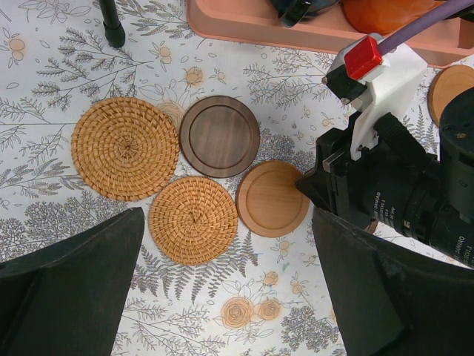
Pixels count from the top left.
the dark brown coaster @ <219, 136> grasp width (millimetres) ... 88
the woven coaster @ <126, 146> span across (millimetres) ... 106
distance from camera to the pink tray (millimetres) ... 285
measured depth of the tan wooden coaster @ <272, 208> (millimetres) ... 340
